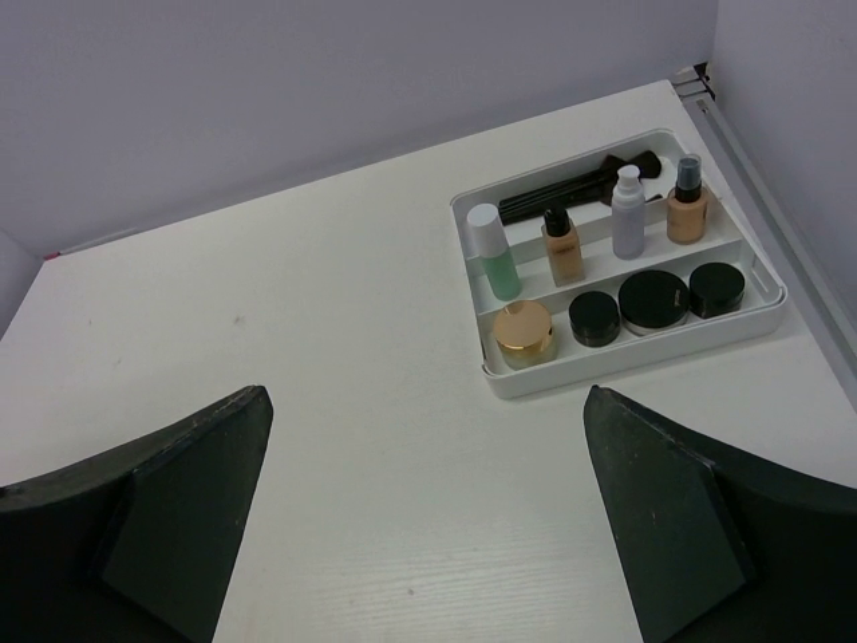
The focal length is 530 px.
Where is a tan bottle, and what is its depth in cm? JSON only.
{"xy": [557, 231], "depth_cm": 50.2}
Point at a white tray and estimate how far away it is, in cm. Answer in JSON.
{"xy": [727, 244], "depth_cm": 49.1}
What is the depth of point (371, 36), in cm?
68.7
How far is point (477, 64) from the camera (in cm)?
72.2
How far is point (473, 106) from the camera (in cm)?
77.4
